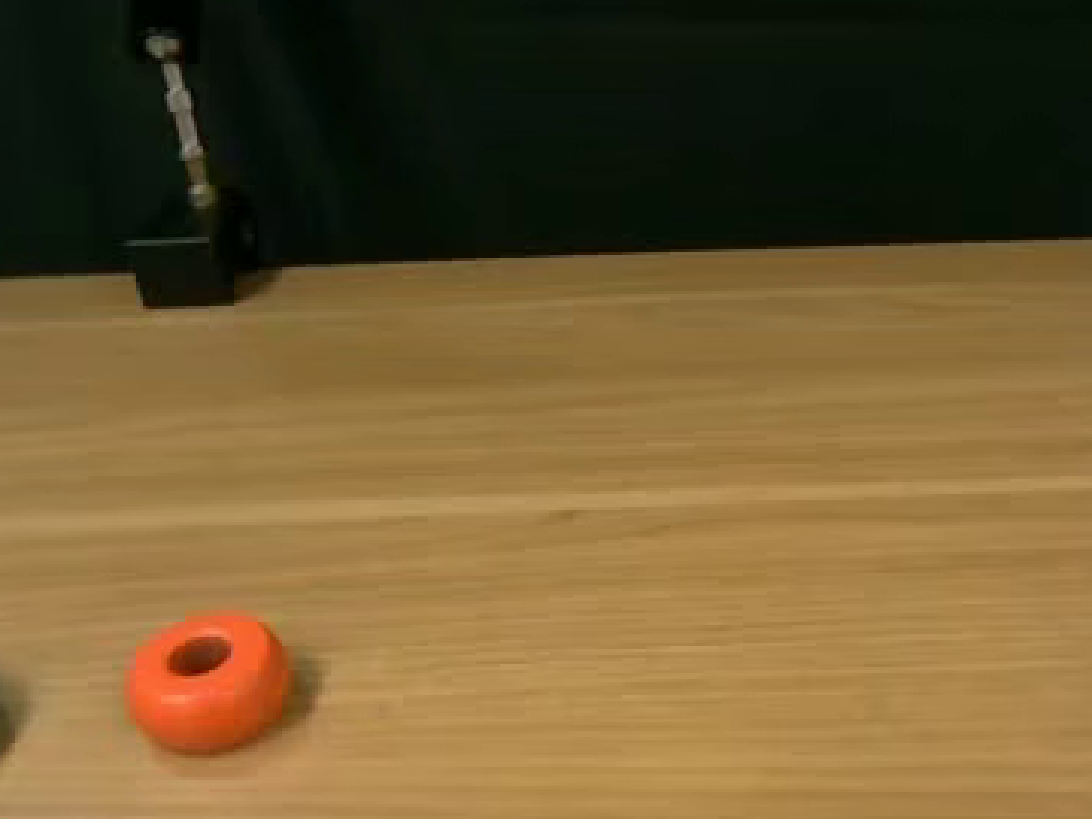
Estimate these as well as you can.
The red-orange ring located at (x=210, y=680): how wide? ~4.2 centimeters.
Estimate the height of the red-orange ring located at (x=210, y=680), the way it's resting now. ~2.1 centimeters.
